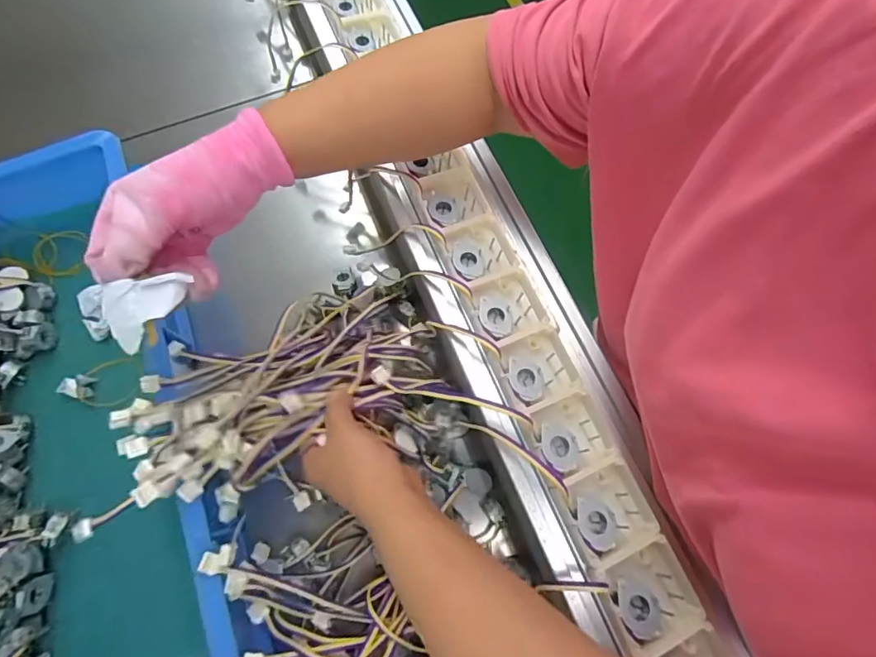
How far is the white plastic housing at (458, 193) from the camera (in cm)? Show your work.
Edge pixels: (426, 211), (481, 190)
Real size ≈ 4.9 cm
Apparent size = √((481 - 426)² + (211 - 190)²) = 59 px
Focal length ≈ 500 px
Distance = focal length · real size / apparent size = 500 · 4.9 / 59 = 41.5 cm
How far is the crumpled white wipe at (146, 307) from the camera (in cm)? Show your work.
Edge pixels: (100, 287), (191, 286)
Real size ≈ 5.3 cm
Apparent size = √((191 - 100)² + (287 - 286)²) = 91 px
Distance = focal length · real size / apparent size = 500 · 5.3 / 91 = 29.1 cm
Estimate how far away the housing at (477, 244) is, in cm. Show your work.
Edge pixels: (449, 261), (508, 238)
Real size ≈ 5.1 cm
Apparent size = √((508 - 449)² + (261 - 238)²) = 63 px
Distance = focal length · real size / apparent size = 500 · 5.1 / 63 = 40.5 cm
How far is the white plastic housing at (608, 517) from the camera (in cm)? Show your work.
Edge pixels: (589, 471), (630, 554)
Real size ≈ 6.1 cm
Apparent size = √((630 - 589)² + (554 - 471)²) = 93 px
Distance = focal length · real size / apparent size = 500 · 6.1 / 93 = 32.8 cm
